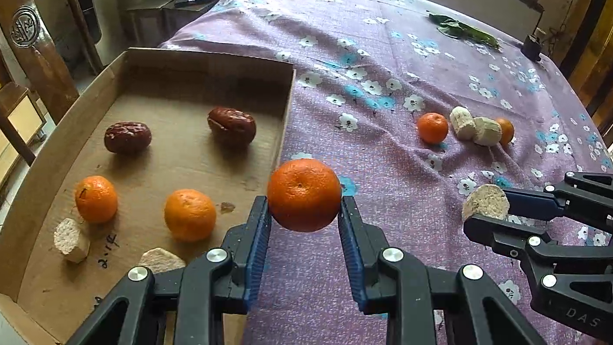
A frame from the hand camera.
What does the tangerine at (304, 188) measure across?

3.3 cm.

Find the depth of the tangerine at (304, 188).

11.0 cm.

